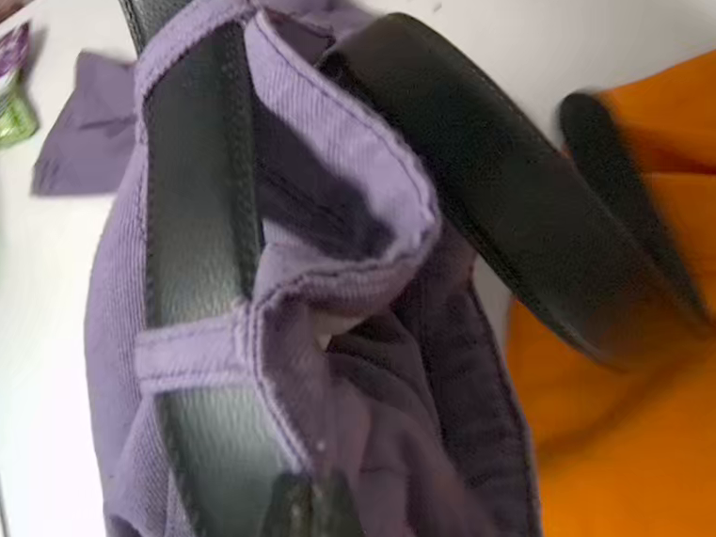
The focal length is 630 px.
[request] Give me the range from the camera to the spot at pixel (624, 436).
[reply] 33.1 centimetres
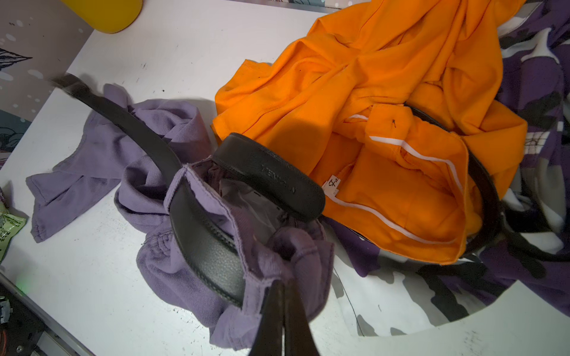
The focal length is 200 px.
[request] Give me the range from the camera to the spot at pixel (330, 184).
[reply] 32.0 centimetres
